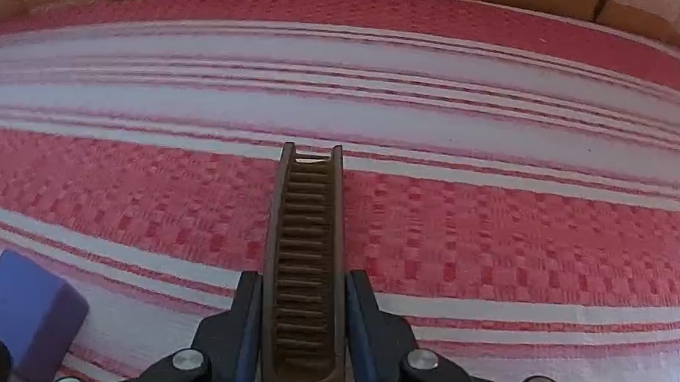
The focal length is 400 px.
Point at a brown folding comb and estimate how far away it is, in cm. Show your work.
Pixel: (304, 291)
Edges: (263, 282), (344, 284)
Apparent span = sqrt((344 - 263)**2 + (284 - 282)**2) = 81 px
Actual span ~ 2.3 cm
Depth = focal length * actual span / apparent span = 400 * 2.3 / 81 = 11.4 cm
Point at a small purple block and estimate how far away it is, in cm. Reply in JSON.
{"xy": [21, 306], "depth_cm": 10.8}
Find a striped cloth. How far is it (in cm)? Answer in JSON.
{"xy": [573, 203], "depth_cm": 14.4}
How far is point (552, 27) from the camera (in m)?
0.24
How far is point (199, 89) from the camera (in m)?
0.21
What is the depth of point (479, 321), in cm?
11.8
